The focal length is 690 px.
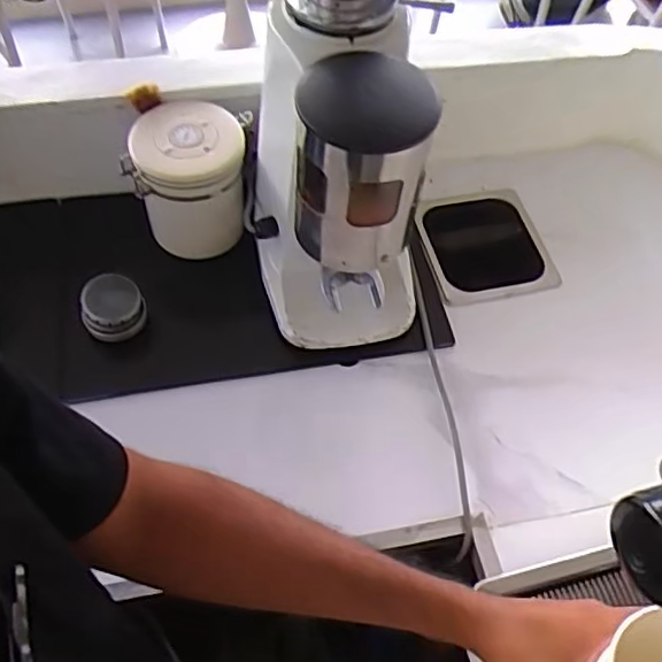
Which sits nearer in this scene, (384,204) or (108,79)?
(384,204)

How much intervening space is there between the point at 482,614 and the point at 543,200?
0.622 m

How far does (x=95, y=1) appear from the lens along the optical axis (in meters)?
2.005

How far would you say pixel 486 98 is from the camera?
2.931 ft

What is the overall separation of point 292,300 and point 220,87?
0.818 ft

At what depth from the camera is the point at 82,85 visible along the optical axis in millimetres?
762

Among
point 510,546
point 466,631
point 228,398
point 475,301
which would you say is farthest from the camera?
point 475,301

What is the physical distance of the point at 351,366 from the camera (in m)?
0.789

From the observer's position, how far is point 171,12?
2.111 metres

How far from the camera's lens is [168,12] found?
211.1 cm

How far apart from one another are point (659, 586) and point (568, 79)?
0.744 metres

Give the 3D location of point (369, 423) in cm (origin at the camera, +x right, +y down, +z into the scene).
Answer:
(4.3, 10.3, 76.6)

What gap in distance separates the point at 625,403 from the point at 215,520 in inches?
20.70

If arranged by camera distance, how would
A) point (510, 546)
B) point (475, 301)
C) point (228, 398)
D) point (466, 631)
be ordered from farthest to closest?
point (475, 301)
point (228, 398)
point (510, 546)
point (466, 631)

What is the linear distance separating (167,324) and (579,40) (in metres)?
0.640

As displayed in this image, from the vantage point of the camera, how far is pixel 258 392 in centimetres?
77.0

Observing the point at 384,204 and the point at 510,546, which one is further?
the point at 510,546

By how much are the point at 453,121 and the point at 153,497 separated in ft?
2.215

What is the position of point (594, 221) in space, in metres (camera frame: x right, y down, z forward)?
(0.351, -0.146, 0.919)

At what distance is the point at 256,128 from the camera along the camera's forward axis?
786mm

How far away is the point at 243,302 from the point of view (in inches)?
36.74

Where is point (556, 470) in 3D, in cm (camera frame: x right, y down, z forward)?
(24.0, 14.9, 73.4)

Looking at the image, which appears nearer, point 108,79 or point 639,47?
point 108,79
